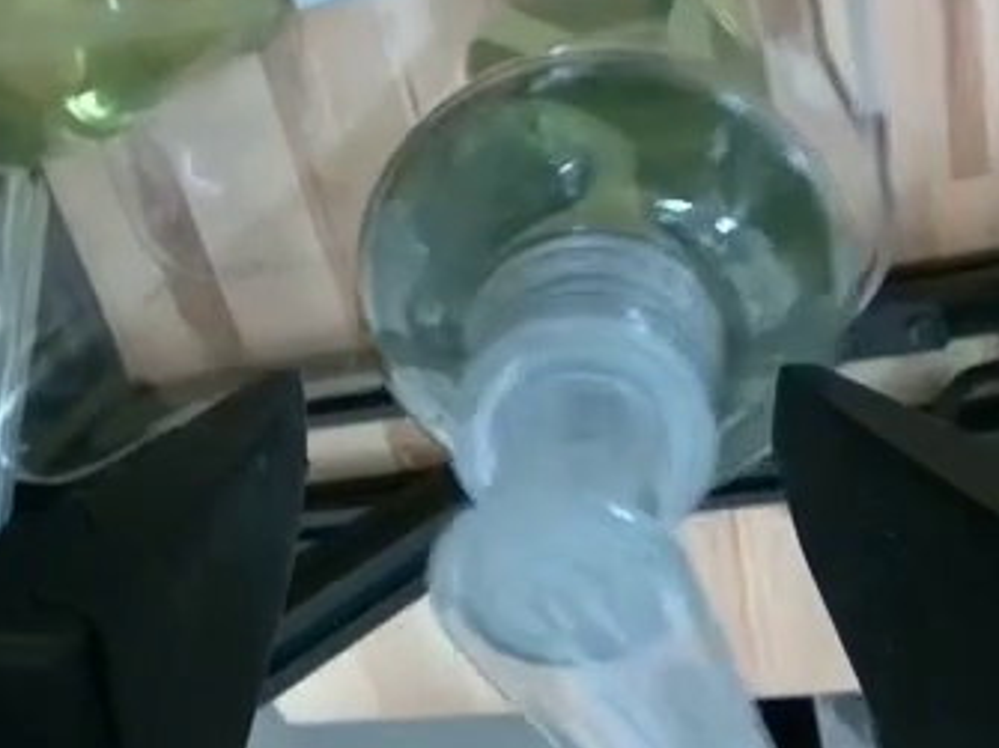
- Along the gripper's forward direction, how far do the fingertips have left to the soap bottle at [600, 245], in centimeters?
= 1.9
